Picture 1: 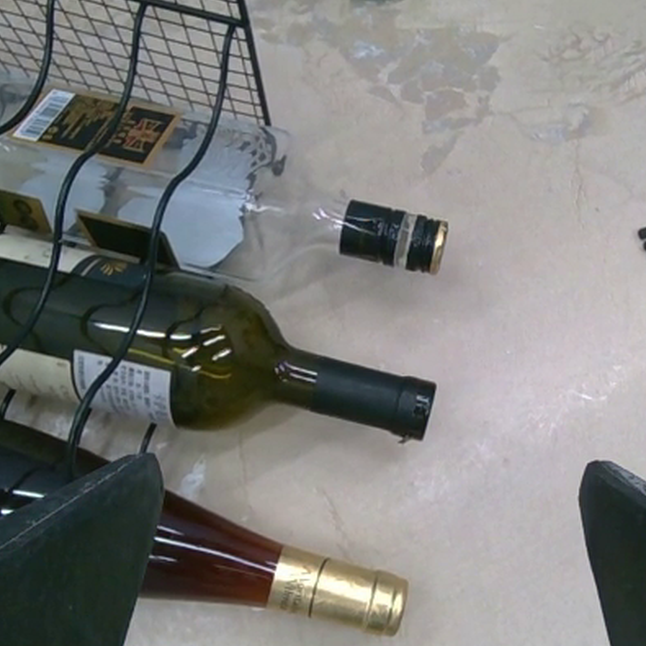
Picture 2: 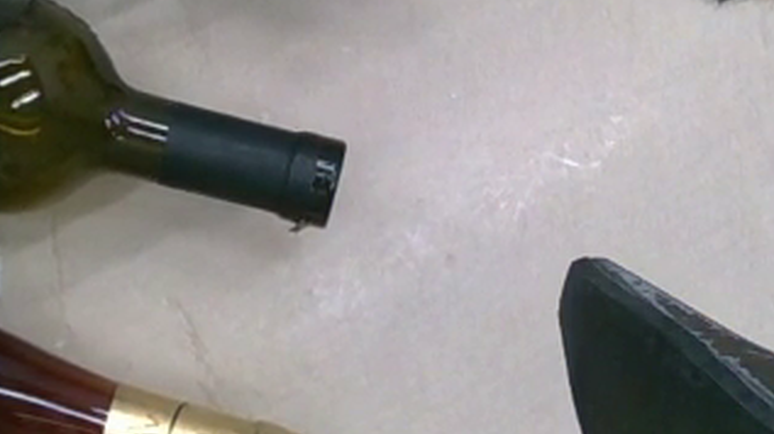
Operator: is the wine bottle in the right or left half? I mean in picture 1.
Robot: left
